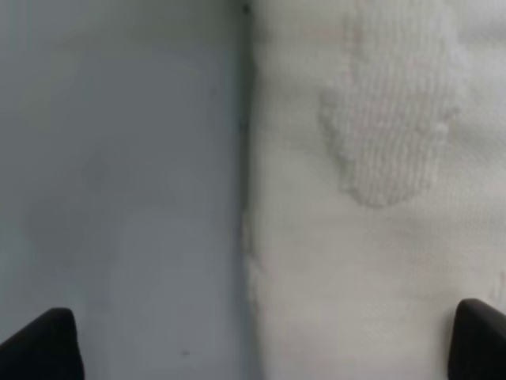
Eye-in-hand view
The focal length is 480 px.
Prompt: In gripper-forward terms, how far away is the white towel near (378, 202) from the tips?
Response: 1.0 centimeters

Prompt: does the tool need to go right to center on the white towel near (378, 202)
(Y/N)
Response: Y

